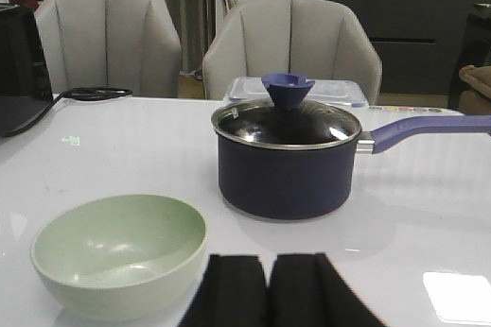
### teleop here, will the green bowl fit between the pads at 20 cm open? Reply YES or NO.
YES.

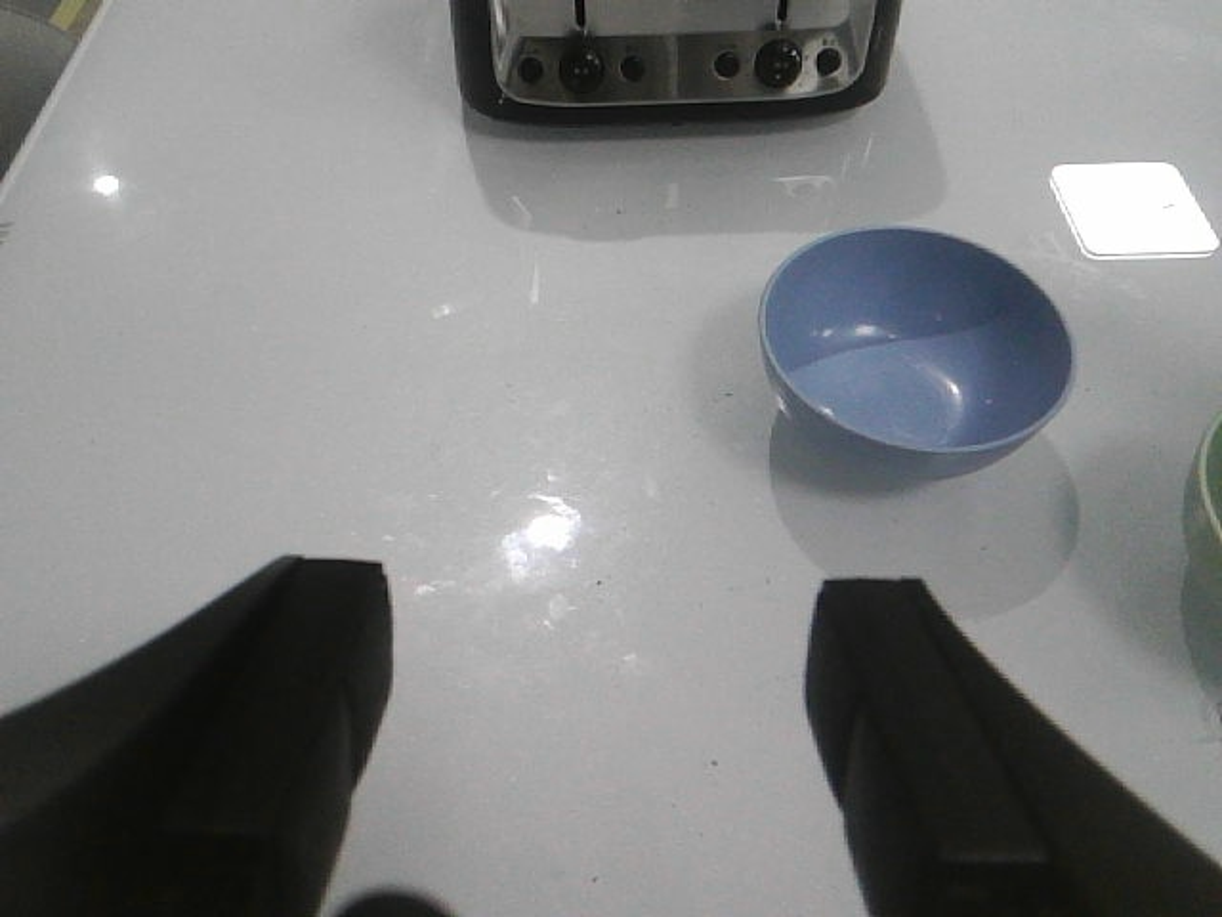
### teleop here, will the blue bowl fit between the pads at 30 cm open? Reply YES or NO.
YES.

